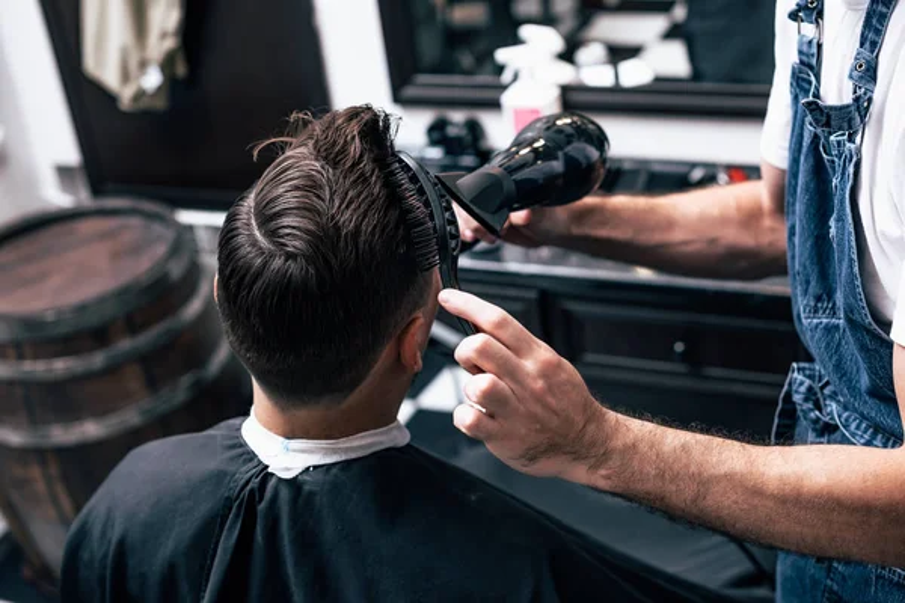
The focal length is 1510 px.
[INFO] point-to-point distance the white bottle located at (533, 76)–the black comb located at (429, 222): 0.84m
[INFO] measured depth of point (432, 39): 2.38m
[INFO] camera depth of the black hair dryer: 1.52m
[INFO] viewer distance to point (533, 77): 2.19m
[INFO] the white bottle located at (533, 76) depth value: 2.19m
[INFO] the black comb z-depth: 1.41m
[INFO] point (228, 115) z distance from camera: 2.63m
